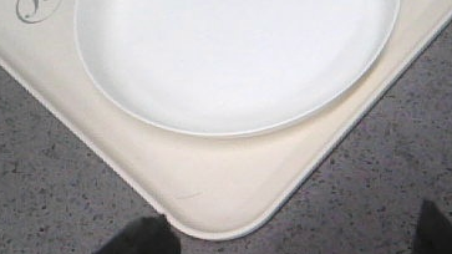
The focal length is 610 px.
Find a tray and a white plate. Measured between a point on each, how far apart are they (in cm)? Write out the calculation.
Tray: at (219, 187), depth ≈ 30.8 cm
White plate: at (238, 5), depth ≈ 36.0 cm
Offset across the image ≈ 10.2 cm
Depth offset = 36.0 - 30.8 = 5.2 cm
Straight-line distance = √(offset across the image² + depth offset²) = √(10.2² + 5.2²) = 11.4 cm
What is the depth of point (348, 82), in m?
0.317
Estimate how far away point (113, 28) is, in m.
0.360
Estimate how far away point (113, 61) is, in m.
0.347
